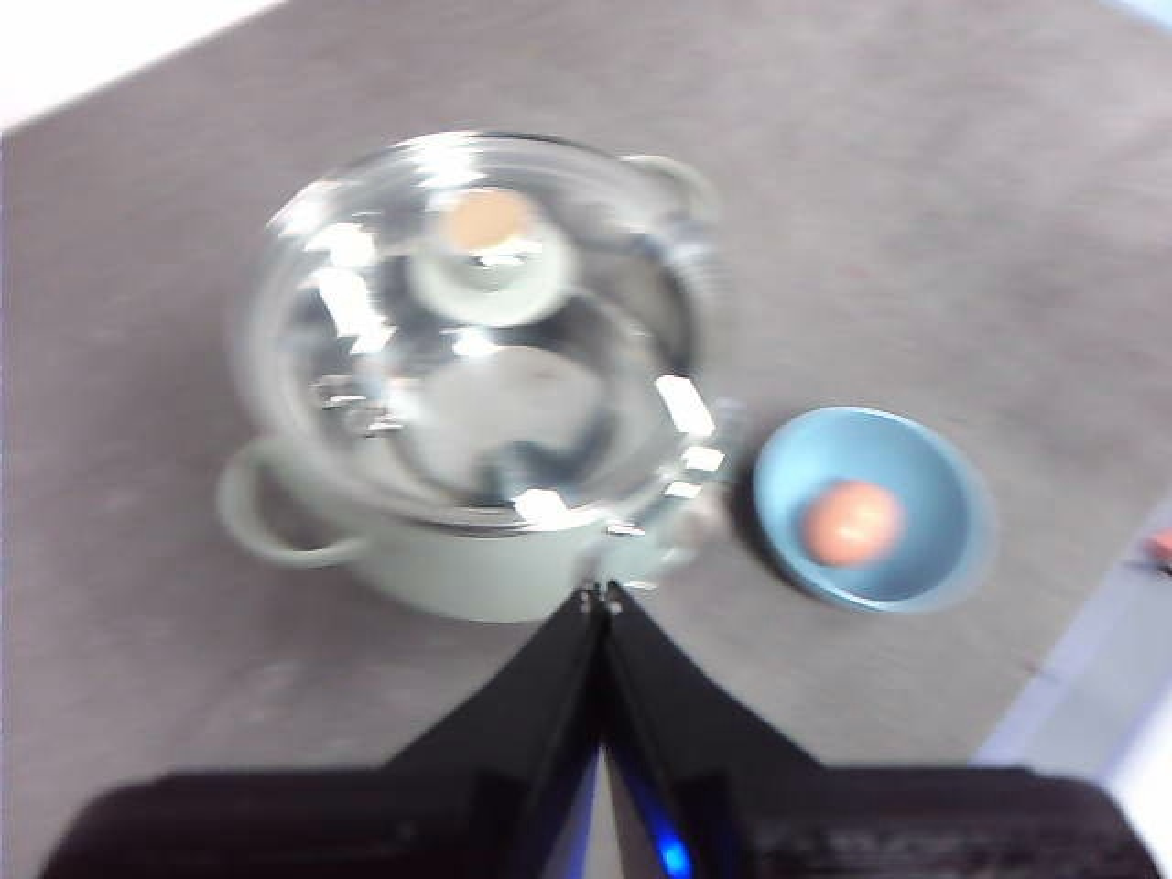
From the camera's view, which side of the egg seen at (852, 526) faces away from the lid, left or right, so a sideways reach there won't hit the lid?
right

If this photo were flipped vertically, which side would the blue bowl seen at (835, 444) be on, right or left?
right

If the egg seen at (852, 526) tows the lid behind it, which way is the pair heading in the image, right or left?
right

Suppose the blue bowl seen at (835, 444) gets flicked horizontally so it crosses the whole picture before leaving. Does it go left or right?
left

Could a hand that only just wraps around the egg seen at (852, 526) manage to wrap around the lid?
no

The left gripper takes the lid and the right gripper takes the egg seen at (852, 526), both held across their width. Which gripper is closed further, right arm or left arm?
right arm

